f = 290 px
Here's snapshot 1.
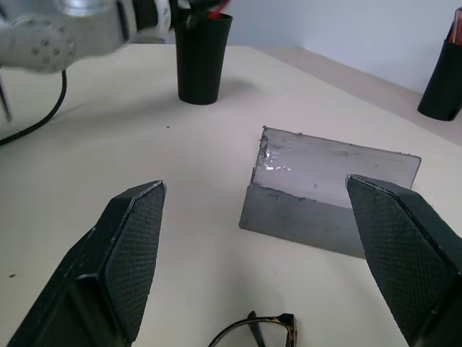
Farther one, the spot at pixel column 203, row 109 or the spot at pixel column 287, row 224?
The spot at pixel column 203, row 109.
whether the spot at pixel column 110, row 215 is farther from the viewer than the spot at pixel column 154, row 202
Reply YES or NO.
NO.
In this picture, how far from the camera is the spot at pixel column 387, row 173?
276 millimeters.
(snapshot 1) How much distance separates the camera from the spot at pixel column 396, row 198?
74 millimeters.
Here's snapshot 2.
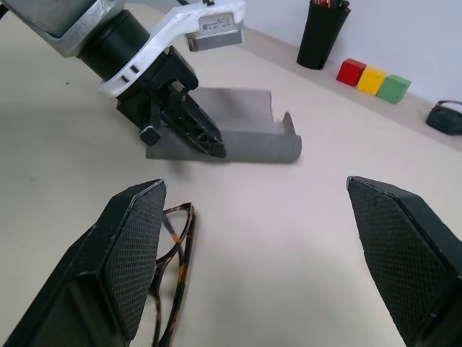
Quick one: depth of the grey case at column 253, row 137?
278 millimeters.
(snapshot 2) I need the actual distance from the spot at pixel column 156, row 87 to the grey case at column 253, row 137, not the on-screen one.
104 millimeters.
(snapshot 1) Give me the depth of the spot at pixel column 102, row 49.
281 millimeters.
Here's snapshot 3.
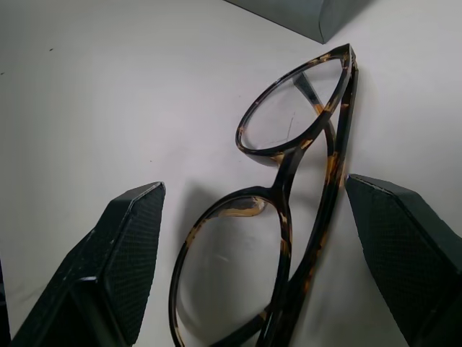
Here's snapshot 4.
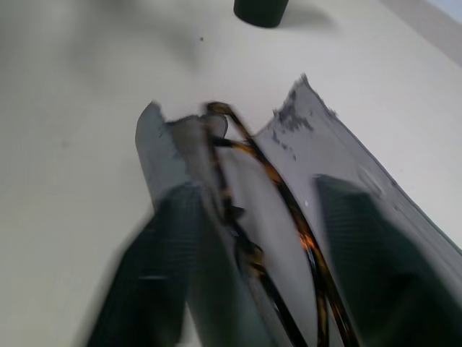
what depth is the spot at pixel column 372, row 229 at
73 millimeters.
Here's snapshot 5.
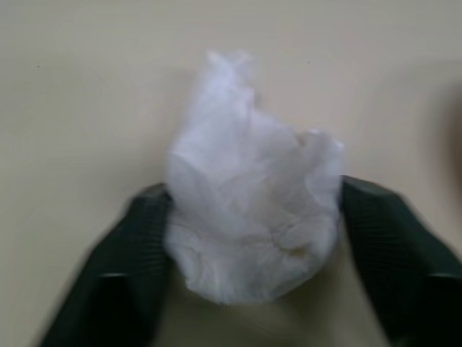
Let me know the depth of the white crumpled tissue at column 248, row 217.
82 millimeters.
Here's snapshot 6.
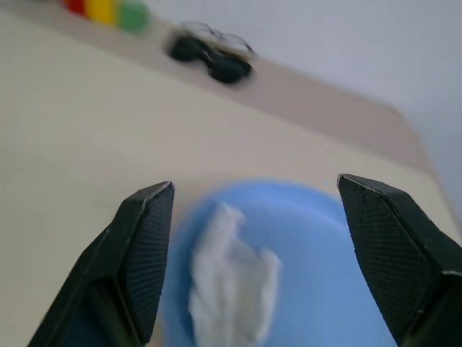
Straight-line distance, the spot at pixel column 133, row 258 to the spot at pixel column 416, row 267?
62 millimeters.
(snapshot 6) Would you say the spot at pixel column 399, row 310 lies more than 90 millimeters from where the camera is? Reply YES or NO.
NO.
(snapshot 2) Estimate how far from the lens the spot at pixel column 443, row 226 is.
65 millimeters.
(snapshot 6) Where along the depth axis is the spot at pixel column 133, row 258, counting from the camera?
63 millimeters.
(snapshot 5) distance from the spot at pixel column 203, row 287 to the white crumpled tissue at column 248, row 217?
22 millimeters.
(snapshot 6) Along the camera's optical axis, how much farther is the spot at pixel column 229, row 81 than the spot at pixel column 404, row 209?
390 millimeters.
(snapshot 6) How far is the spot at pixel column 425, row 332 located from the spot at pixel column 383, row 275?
15 millimeters.
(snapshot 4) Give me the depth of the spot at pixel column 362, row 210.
77 millimeters.
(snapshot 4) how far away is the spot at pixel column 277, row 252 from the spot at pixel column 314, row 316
34 millimeters.
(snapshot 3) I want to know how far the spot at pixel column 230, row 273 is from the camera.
106 millimeters.
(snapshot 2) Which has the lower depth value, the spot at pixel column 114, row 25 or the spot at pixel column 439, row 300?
The spot at pixel column 439, row 300.
